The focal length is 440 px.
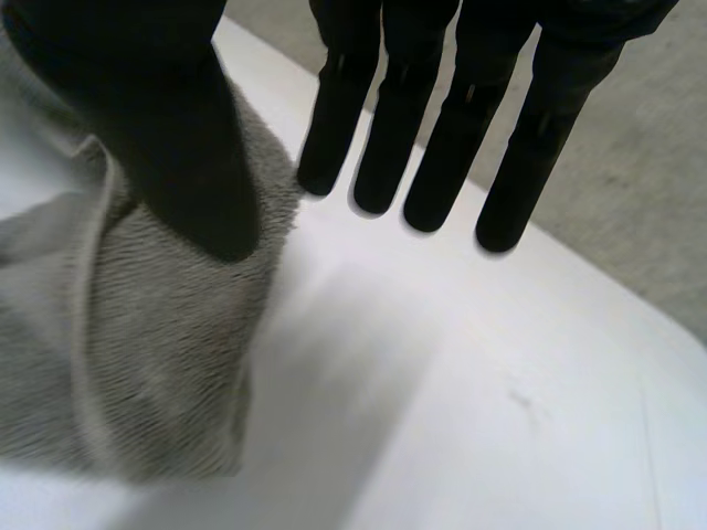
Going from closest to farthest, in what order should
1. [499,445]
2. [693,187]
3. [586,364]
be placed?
[499,445]
[586,364]
[693,187]

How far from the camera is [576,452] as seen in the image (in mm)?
301

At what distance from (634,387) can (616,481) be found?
13.2cm

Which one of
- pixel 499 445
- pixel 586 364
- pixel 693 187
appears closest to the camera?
pixel 499 445

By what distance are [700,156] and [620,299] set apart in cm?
20.0

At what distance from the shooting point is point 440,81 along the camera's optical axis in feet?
2.10

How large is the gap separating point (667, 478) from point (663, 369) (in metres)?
0.17

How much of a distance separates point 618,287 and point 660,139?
19.9cm

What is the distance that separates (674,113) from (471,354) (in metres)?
0.44

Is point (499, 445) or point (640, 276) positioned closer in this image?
point (499, 445)

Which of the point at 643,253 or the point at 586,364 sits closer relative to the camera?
the point at 586,364

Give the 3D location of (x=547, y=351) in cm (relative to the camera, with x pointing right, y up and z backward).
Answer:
(17.0, -7.8, -37.3)

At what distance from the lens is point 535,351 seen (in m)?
0.36

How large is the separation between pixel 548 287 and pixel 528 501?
10.81 inches

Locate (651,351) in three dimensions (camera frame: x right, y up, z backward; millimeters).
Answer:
(334, -100, -477)

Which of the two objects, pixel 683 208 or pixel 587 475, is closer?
pixel 587 475

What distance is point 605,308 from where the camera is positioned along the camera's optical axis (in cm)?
51.3

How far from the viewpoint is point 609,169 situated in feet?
1.91

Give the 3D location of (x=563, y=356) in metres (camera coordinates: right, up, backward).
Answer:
(0.188, -0.083, -0.379)

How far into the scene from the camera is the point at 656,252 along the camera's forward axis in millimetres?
590

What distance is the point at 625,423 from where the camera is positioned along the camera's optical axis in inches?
13.65

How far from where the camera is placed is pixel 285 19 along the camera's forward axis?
71.5 centimetres

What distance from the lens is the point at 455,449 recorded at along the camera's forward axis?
10.38 inches
